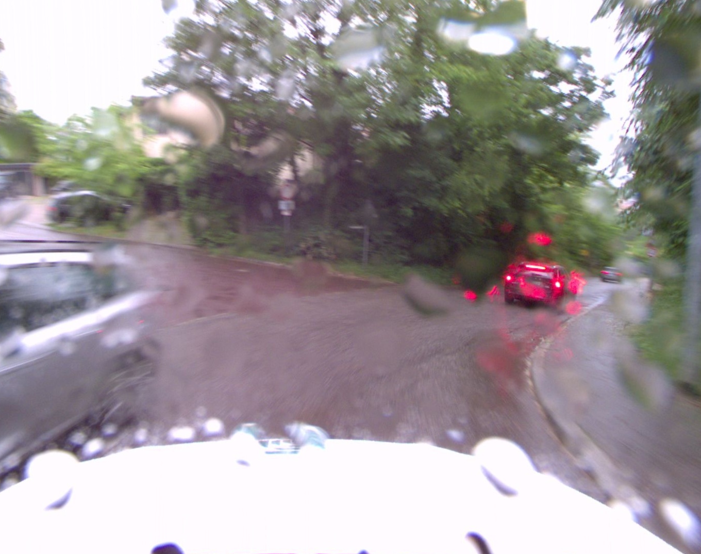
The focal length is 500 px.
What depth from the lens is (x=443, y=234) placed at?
2378 cm

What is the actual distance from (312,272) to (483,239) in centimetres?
1356

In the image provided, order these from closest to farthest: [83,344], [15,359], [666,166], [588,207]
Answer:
[15,359]
[83,344]
[666,166]
[588,207]

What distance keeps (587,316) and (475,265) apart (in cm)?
1522

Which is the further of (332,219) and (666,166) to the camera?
(332,219)

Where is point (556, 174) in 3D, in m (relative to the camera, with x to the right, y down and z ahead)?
(12.51, -6.41, 33.18)

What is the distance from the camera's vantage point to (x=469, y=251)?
88.6 ft

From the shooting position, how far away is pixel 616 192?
1280cm

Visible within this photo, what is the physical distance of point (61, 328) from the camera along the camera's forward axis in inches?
120

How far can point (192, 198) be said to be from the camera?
18.9 metres

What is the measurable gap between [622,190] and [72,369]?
12.5m

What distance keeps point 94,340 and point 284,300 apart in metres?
8.49

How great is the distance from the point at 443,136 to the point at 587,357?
16785 millimetres

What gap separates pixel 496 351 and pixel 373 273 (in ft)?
35.9

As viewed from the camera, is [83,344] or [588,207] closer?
[83,344]

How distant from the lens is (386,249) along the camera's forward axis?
20.4 metres

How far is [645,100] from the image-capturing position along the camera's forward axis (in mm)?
8119

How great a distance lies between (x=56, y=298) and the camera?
3.12m

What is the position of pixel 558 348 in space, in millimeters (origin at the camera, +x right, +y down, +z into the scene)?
(3151, 1071, 8463)

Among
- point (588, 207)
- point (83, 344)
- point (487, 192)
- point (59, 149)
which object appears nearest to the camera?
point (83, 344)

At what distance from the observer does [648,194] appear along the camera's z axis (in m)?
12.9

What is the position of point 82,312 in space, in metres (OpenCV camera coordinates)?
(-1.85, 0.24, 3.21)

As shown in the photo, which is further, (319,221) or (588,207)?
(588,207)
